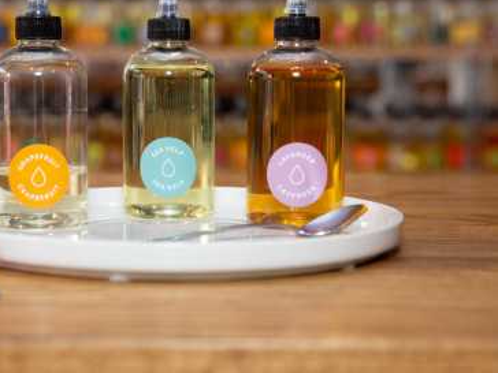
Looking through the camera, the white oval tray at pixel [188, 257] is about 106.7 cm away.
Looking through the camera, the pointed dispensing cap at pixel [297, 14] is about 121.3 cm away.
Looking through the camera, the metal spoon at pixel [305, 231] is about 116.9 cm away.
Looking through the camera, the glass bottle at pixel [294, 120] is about 121.8 cm away.
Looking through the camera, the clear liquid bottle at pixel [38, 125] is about 122.5 cm away.
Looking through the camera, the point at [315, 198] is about 119.8 cm away.
